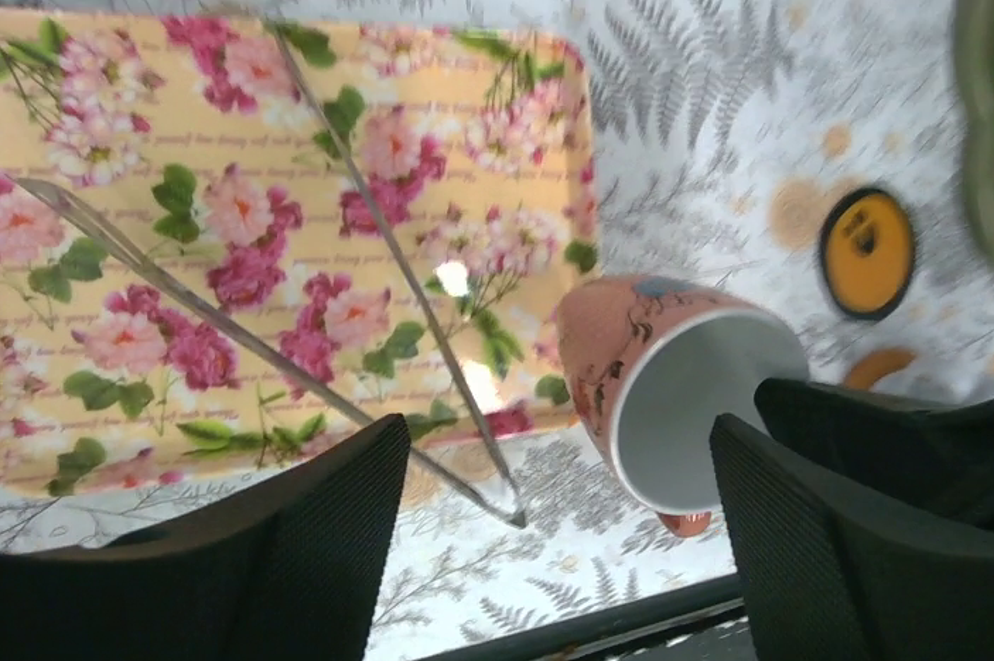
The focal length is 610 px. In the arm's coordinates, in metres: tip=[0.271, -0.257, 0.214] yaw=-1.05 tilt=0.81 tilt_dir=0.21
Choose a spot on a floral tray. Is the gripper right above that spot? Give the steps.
Floral tray: pixel (150, 112)
Spot straight below the gripper: (458, 341)
Offset right in the image ≈ -0.141 m
Offset up in the image ≈ 0.111 m
Image right, in the arm's axes = (cos(yaw), sin(yaw)) = (cos(-1.05), sin(-1.05)) = (0.498, -0.867)
Image up, in the arm's axes = (-sin(yaw), cos(yaw)) = (0.867, 0.498)
Move = offset right × image right + offset up × image up = -0.141 × (0.498, -0.867) + 0.111 × (0.867, 0.498) = (0.026, 0.178) m
New position = tip + move = (0.271, -0.257) + (0.026, 0.178) = (0.297, -0.079) m
Distance to move = √(0.026² + 0.178²) = 0.180 m
Lined up (within 0.02 m)? 0.180 ≥ 0.02, so no
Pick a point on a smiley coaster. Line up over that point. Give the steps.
Smiley coaster: pixel (866, 245)
Spot straight below the gripper: (458, 341)
Offset right in the image ≈ 0.273 m
Offset up in the image ≈ 0.058 m
Image right, in the arm's axes = (cos(yaw), sin(yaw)) = (cos(-1.05), sin(-1.05)) = (0.498, -0.867)
Image up, in the arm's axes = (-sin(yaw), cos(yaw)) = (0.867, 0.498)
Move = offset right × image right + offset up × image up = 0.273 × (0.498, -0.867) + 0.058 × (0.867, 0.498) = (0.186, -0.208) m
New position = tip + move = (0.271, -0.257) + (0.186, -0.208) = (0.457, -0.465) m
Distance to move = √(0.186² + (-0.208)²) = 0.279 m
Lined up already (within 0.02 m)? 0.279 ≥ 0.02, so no
